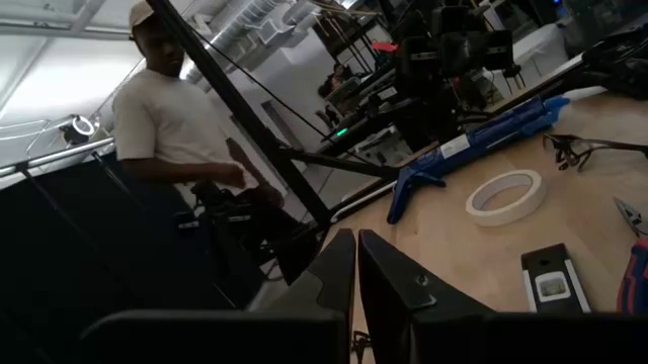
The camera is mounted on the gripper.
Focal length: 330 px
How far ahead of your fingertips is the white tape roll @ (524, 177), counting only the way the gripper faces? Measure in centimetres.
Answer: 32.2 centimetres
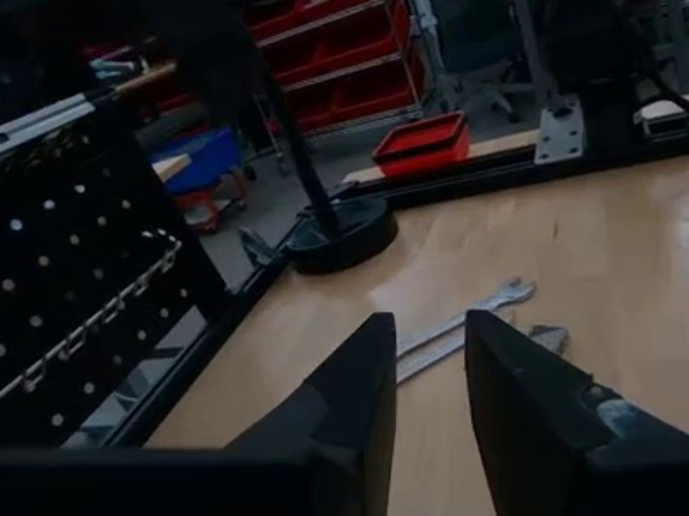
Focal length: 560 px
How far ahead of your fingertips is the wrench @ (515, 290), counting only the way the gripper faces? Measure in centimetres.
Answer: 30.3 centimetres
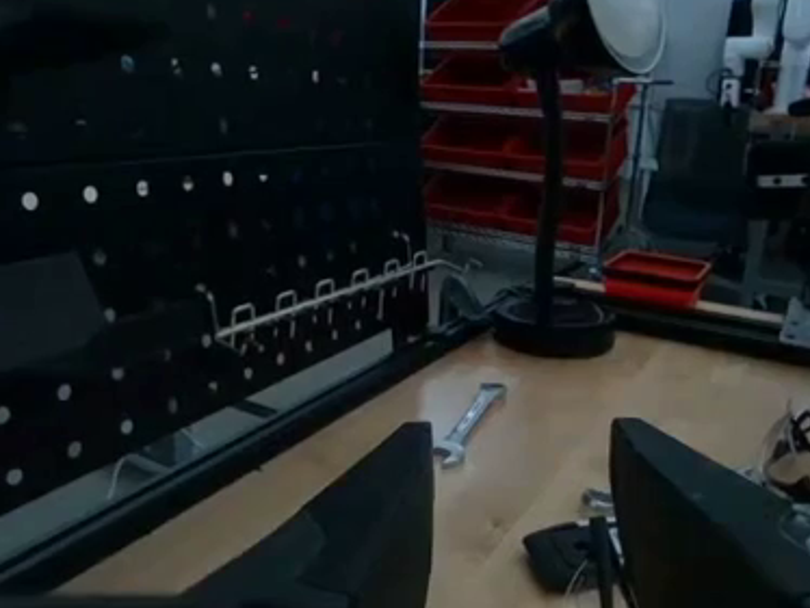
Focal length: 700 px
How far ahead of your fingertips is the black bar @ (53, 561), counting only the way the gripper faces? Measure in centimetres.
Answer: 19.0 centimetres
